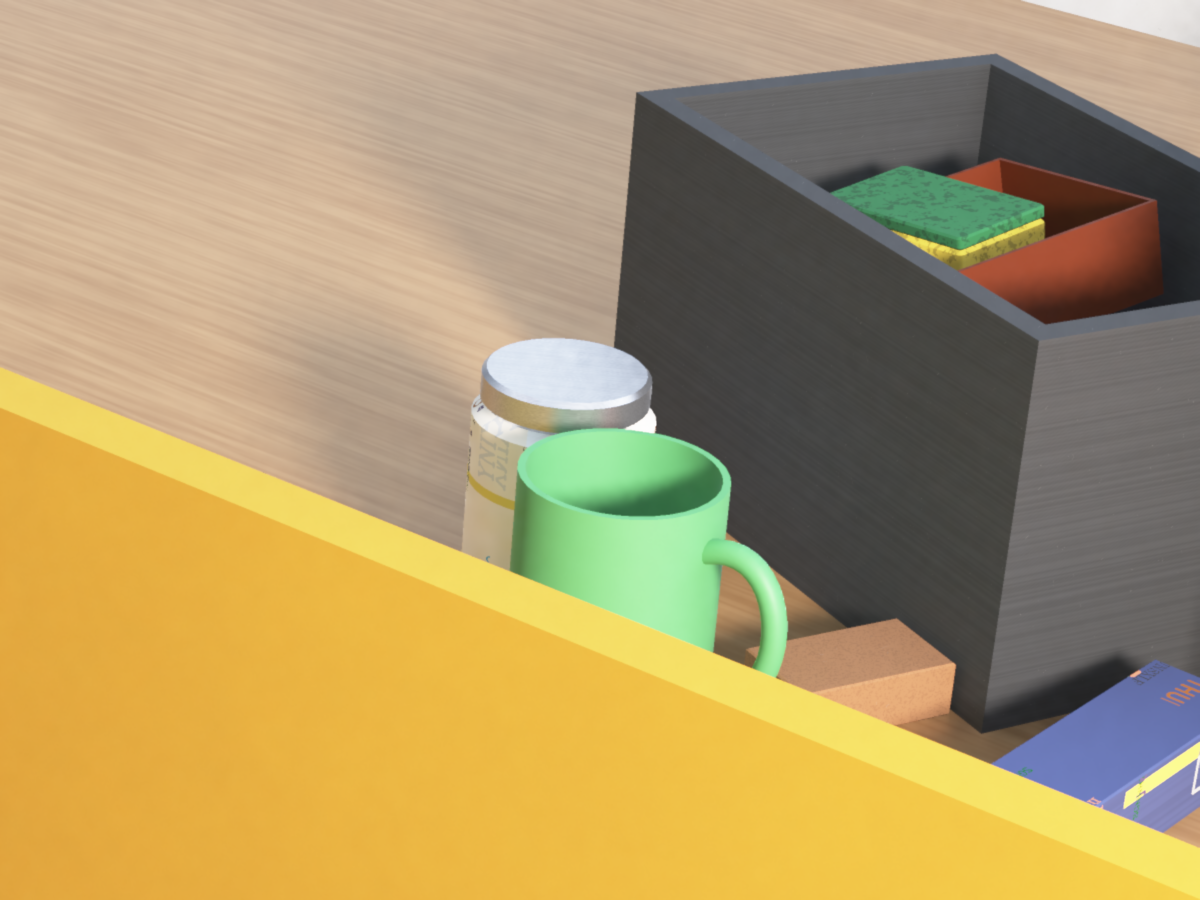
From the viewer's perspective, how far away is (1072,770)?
1202mm

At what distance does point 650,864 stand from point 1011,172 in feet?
2.39

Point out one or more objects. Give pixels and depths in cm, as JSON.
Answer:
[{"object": "box", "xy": [871, 671], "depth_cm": 128.7}]

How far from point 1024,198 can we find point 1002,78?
7.6 cm

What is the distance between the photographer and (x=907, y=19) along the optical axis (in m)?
2.19

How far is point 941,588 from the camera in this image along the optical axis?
1307 mm

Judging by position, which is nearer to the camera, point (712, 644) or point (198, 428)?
point (712, 644)

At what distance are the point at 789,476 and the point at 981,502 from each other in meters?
0.14

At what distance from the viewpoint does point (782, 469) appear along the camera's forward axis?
1.40 meters

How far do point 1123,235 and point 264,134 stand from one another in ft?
2.08

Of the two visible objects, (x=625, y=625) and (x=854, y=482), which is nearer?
(x=625, y=625)

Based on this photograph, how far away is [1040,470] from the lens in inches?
49.40

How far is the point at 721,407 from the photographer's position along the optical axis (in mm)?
1434

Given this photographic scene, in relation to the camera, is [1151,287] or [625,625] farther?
[1151,287]

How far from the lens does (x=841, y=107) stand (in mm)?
1505

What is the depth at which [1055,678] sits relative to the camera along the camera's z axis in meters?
1.31

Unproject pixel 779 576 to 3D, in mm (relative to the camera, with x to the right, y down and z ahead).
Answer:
(78, 55, 1410)

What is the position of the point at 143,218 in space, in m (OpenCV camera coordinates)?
(-0.243, -0.123, 1.738)
